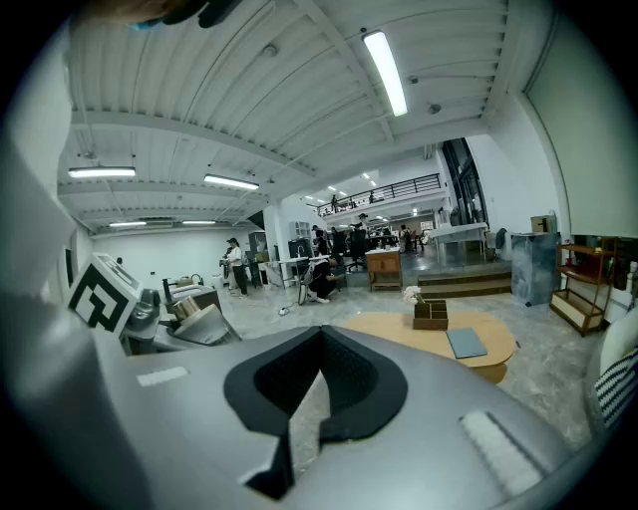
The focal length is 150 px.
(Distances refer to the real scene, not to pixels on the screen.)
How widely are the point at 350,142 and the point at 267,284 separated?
13.087ft

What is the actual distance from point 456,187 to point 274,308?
21.847 ft

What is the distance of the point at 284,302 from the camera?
112.33 inches

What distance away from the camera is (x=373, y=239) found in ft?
12.939

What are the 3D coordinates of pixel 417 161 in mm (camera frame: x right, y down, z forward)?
(4245, -4044, 5405)

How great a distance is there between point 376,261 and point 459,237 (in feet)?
6.133

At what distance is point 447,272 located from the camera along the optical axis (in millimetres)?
2064

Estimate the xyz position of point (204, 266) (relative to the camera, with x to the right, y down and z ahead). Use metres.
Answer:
(-4.189, 0.480, 4.645)

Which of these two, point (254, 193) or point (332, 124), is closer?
point (332, 124)

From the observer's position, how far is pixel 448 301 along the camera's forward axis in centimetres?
160.9

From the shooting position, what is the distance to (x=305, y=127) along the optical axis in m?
1.824

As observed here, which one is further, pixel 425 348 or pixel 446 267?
pixel 446 267

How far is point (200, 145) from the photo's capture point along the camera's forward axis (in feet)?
5.381

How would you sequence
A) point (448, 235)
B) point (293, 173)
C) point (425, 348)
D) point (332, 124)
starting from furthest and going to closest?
1. point (293, 173)
2. point (448, 235)
3. point (332, 124)
4. point (425, 348)

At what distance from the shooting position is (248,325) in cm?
200.1

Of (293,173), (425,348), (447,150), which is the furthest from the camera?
(447,150)

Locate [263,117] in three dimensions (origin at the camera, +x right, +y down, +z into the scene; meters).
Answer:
(-0.742, -1.762, 1.483)

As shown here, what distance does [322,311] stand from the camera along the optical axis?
7.221 feet

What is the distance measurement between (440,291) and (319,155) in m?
3.123

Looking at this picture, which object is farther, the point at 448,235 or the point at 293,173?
the point at 293,173

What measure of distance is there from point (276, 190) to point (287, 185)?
1.370ft

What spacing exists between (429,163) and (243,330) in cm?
829.6

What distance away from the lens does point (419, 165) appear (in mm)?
5407
